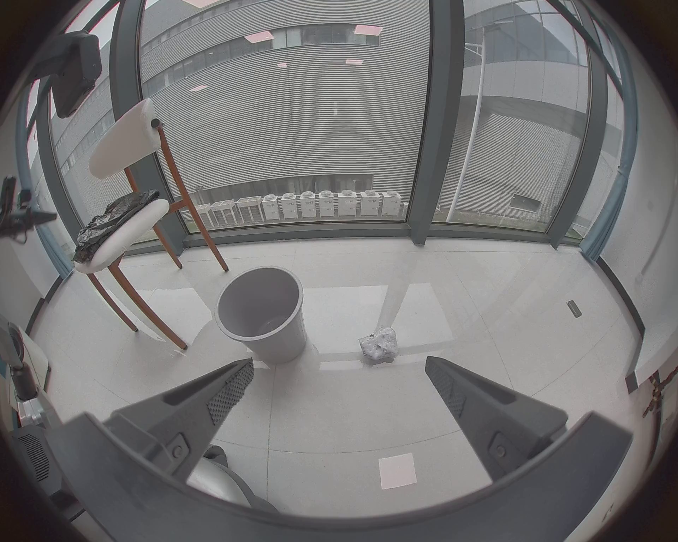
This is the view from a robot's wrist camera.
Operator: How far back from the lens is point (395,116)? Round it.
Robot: About 67 centimetres.
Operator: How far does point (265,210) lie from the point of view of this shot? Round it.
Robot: About 94 centimetres.
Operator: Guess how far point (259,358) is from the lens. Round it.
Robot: About 55 centimetres.
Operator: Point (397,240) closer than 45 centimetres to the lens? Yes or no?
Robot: No.
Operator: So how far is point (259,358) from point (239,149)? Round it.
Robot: About 93 centimetres.
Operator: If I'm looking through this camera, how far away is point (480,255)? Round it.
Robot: About 91 centimetres.
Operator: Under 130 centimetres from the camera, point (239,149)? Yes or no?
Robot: Yes.
